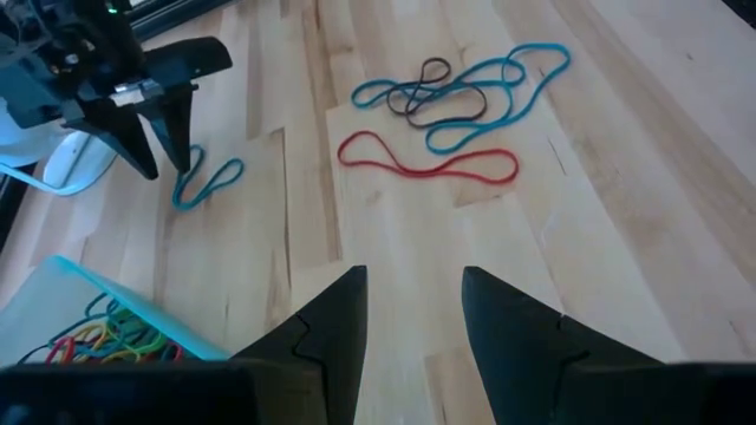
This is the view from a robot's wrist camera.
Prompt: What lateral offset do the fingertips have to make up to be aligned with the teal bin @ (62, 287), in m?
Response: I'd say 0.260 meters to the left.

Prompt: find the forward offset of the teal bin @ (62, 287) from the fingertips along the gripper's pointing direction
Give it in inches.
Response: The teal bin @ (62, 287): 6.3 inches.

